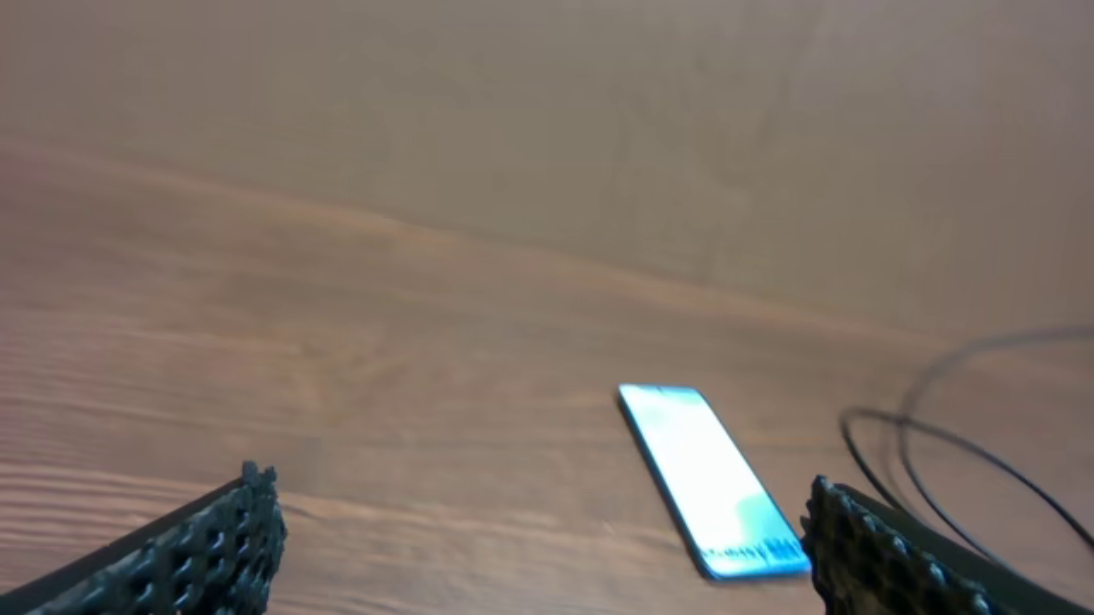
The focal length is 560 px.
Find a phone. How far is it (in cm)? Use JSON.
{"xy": [742, 540], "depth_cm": 32.3}
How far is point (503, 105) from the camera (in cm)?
55.3
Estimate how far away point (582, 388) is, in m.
0.419
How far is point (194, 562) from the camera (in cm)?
7.4
